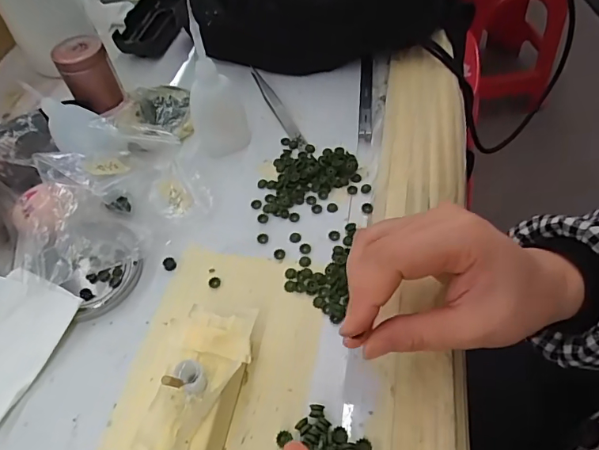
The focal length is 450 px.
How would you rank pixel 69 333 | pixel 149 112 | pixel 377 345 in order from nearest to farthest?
pixel 377 345, pixel 69 333, pixel 149 112

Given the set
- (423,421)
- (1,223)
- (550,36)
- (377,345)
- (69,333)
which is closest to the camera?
(377,345)

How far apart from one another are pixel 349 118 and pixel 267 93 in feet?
0.274

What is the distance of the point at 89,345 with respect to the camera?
0.964ft

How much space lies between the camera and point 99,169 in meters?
0.342

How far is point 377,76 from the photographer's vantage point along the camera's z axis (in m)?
0.439

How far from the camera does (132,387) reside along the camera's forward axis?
0.903 ft

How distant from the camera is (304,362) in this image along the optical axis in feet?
0.902

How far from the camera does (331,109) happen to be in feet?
1.355

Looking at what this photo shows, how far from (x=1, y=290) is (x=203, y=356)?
156 millimetres

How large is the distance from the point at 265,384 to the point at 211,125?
20.8cm

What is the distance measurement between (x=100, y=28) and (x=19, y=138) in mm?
235

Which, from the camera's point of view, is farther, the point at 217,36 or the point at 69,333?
the point at 217,36

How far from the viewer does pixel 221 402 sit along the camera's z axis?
0.235 meters

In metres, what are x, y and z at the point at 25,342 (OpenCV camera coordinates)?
(-0.175, 0.075, 0.287)

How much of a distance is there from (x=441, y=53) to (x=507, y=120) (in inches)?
42.02

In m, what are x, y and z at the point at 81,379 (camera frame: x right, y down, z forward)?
(-0.136, 0.096, 0.281)

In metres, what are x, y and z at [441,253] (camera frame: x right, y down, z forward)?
(0.068, 0.013, 0.216)

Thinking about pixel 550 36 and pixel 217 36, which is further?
pixel 550 36

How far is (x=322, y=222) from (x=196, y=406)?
0.159 m

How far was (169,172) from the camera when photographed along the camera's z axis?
38.3cm

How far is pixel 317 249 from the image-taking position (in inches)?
12.67

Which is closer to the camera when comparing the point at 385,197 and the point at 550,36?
the point at 385,197
